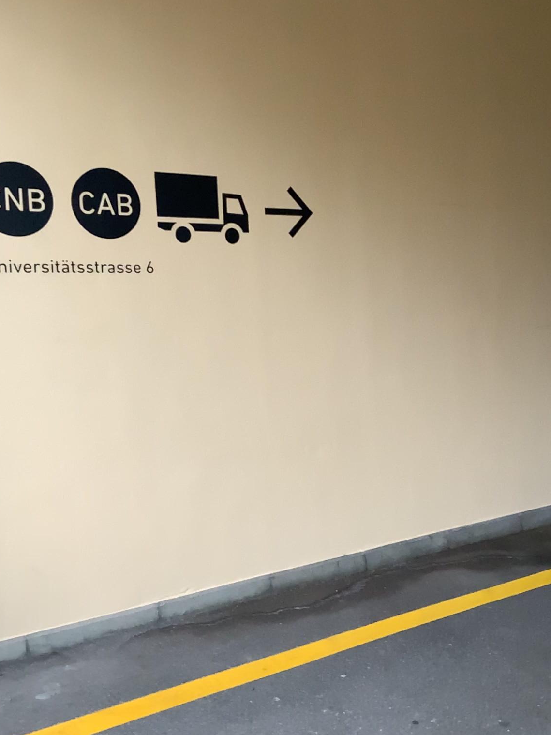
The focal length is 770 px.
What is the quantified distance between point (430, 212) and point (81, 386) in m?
2.35

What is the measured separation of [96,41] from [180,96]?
46 centimetres

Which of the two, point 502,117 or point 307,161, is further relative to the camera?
point 502,117

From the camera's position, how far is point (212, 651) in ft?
11.2

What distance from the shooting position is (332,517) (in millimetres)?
4380

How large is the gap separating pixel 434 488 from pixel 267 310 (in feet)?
5.22

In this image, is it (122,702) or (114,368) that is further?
(114,368)

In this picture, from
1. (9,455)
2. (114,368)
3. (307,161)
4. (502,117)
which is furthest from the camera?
(502,117)

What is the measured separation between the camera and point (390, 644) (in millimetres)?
3380

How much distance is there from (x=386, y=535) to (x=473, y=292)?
1.62 m

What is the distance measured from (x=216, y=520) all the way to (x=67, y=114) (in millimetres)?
2128

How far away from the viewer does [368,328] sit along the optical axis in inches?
176

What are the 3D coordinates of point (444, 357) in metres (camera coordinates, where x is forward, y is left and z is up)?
(4.75, -1.06, 0.06)

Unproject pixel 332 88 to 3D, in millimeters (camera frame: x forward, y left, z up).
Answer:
(4287, -320, 1559)

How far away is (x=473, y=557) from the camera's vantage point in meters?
4.50

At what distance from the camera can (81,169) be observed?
3.62 meters

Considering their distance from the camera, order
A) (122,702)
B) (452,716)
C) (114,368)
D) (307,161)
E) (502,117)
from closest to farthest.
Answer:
(452,716), (122,702), (114,368), (307,161), (502,117)

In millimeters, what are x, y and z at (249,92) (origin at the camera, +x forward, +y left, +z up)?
(4040, 138, 1444)

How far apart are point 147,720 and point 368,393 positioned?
2.24 m

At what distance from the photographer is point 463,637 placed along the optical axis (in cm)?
341

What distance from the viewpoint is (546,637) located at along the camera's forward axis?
3337mm

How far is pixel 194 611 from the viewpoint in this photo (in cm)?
387

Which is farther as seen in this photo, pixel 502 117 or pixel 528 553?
pixel 502 117
